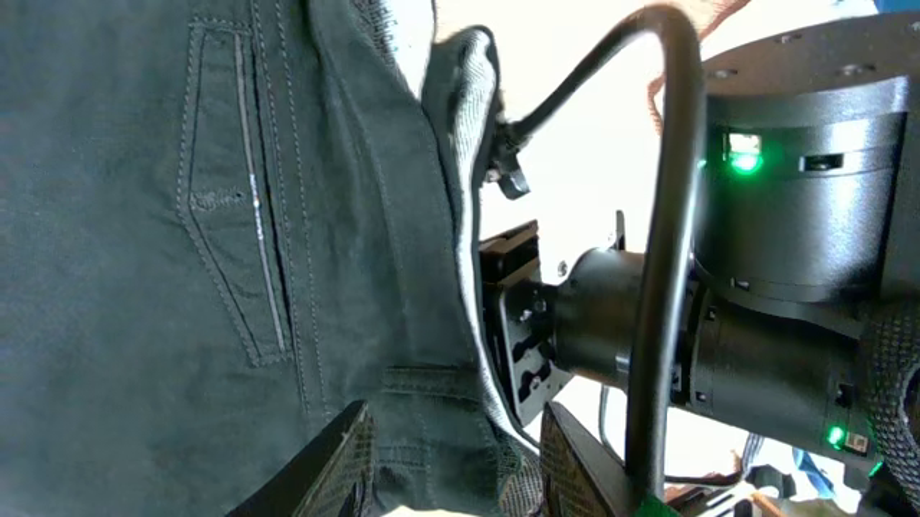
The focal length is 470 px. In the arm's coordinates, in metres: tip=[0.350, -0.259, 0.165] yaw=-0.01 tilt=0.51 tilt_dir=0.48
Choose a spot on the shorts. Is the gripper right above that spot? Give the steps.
Shorts: at (144, 216)
Where the gripper would land: (312, 257)
Gap right in the image ≈ -0.072 m
Gap up in the image ≈ 0.025 m
Image right, in the arm's axes = (cos(yaw), sin(yaw)) = (cos(-0.01), sin(-0.01)) = (1.000, -0.010)
Image up, in the arm's axes = (-sin(yaw), cos(yaw)) = (0.010, 1.000)
Move = gap right × image right + gap up × image up = -0.072 × (1.000, -0.010) + 0.025 × (0.010, 1.000) = (-0.072, 0.026) m
New position = tip + move = (0.350, -0.259) + (-0.072, 0.026) = (0.278, -0.233) m
Distance to move = √((-0.072)² + 0.026²) = 0.077 m
Lined up (within 0.02 m)? 0.077 ≥ 0.02, so no
